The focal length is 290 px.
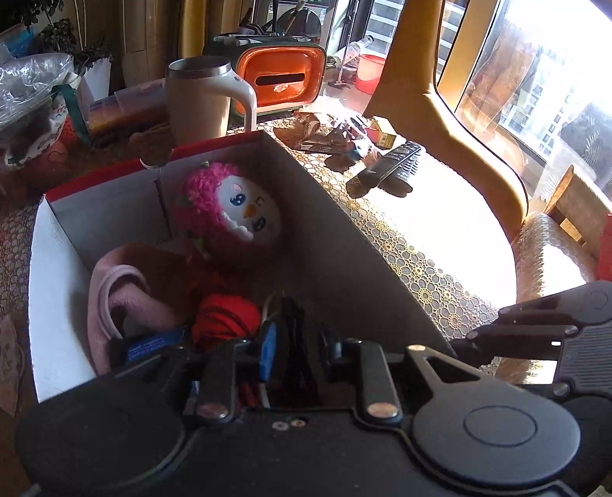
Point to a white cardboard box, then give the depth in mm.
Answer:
(52,267), 152 mm

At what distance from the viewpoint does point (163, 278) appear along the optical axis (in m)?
0.21

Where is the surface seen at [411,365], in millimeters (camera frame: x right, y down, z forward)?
(34, 37, 82)

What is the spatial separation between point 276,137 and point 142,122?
0.23m

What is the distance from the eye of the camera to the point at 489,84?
1.63 m

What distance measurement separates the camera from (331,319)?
23.6 cm

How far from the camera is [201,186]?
0.21 metres

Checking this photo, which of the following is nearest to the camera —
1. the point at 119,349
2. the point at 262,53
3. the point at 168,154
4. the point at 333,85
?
the point at 119,349

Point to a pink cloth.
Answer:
(118, 294)

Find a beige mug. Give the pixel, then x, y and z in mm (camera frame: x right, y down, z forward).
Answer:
[199,100], at (-135, -191, 319)

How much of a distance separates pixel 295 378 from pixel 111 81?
5.996ft

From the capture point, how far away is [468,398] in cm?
5.8

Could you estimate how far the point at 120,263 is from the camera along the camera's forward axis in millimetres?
190

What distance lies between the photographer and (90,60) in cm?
91.1

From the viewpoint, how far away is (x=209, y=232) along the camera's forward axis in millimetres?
198

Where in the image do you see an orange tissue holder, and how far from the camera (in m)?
(281, 79), 0.437 m

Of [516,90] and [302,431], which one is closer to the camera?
[302,431]

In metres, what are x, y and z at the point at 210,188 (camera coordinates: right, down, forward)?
(-0.071, -0.045, 0.206)

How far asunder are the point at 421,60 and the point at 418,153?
0.47 metres

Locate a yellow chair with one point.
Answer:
[421,93]

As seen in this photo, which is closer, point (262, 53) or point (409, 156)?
point (262, 53)

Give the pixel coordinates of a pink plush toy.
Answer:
(242, 213)

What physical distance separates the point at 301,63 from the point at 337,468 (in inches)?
21.11
